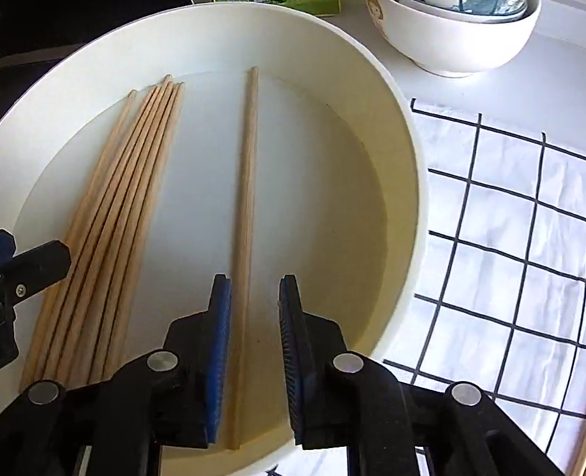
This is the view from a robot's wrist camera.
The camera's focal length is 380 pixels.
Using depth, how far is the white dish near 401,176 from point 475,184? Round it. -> about 0.08 meters
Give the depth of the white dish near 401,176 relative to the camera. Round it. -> about 0.17 meters
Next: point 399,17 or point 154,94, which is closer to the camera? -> point 399,17
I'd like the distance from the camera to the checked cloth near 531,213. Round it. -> about 0.20 meters
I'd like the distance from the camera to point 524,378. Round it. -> about 0.17 meters
